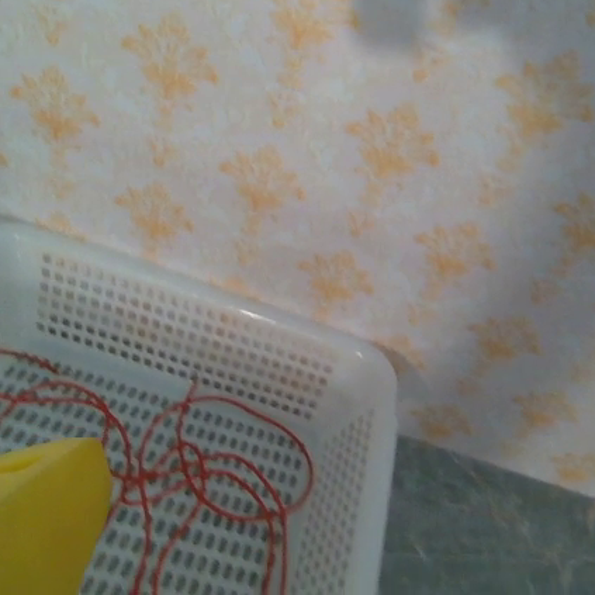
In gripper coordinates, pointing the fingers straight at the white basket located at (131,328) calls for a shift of 8.1 inches left and 7.1 inches down.
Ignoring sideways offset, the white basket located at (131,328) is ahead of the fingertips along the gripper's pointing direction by 12.4 inches.
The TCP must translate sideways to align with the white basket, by 8.1 inches left.
